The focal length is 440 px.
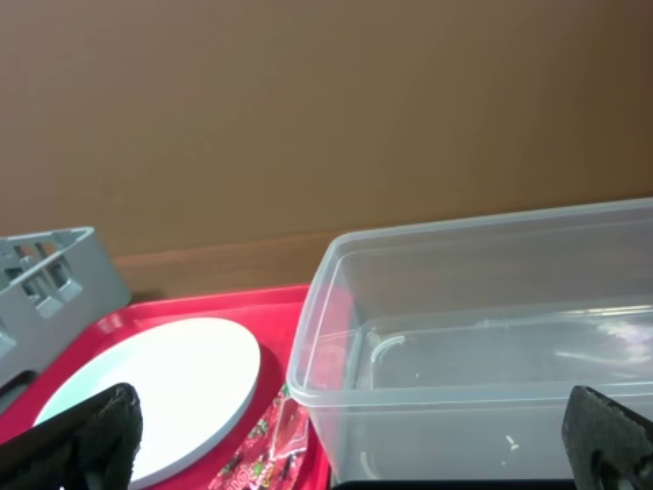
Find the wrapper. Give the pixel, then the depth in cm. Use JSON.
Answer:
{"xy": [268, 449], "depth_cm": 29.9}

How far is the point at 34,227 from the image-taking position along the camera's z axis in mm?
717

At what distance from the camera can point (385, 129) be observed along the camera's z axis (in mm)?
557

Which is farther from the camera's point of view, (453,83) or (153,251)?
(153,251)

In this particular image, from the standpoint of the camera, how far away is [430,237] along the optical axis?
34.6 cm

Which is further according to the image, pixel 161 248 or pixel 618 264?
pixel 161 248

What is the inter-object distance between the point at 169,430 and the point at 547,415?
0.894ft

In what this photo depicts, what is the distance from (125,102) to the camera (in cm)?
59.5

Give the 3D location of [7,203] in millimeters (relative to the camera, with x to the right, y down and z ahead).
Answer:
(-489, -64, 702)

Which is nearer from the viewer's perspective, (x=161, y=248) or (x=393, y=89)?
(x=393, y=89)

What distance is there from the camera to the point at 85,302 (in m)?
0.494

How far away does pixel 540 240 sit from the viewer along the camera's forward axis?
1.097ft

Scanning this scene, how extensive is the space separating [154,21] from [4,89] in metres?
0.244

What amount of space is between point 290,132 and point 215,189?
0.461ft

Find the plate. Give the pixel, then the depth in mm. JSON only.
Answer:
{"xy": [153, 381], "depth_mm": 403}

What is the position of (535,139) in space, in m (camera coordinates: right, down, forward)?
(0.260, -0.131, 0.532)

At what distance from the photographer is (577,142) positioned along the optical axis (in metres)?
0.525

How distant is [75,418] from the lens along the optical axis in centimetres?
7.7

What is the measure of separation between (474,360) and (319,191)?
13.32 inches

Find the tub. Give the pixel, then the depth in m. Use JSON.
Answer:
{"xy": [547, 313], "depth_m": 0.364}
